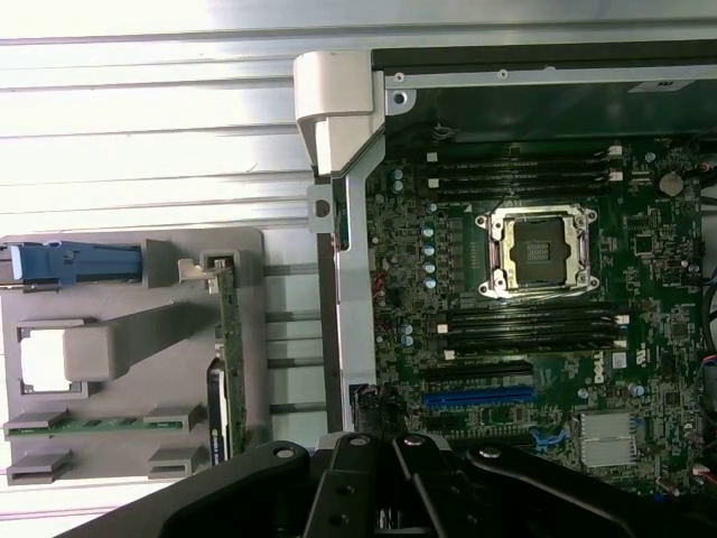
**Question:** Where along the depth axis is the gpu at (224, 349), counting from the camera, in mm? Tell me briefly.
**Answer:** About 291 mm from the camera.

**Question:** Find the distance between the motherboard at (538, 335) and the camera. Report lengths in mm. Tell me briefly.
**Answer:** 363 mm from the camera.

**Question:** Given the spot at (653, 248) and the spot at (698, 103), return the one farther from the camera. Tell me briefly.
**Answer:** That's the spot at (653, 248).

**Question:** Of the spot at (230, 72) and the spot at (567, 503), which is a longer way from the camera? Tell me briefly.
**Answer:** The spot at (230, 72) is further.

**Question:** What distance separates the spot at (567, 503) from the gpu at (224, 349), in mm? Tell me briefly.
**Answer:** Roughly 244 mm.

